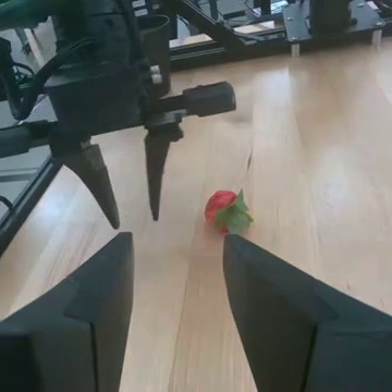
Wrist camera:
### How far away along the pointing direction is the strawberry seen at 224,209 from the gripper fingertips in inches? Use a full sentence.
The remaining forward travel before the fingers are even with the strawberry seen at 224,209 is 7 inches.

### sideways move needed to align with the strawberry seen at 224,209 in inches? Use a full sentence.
The sideways correction needed to align the end effector with the strawberry seen at 224,209 is 2 inches right.

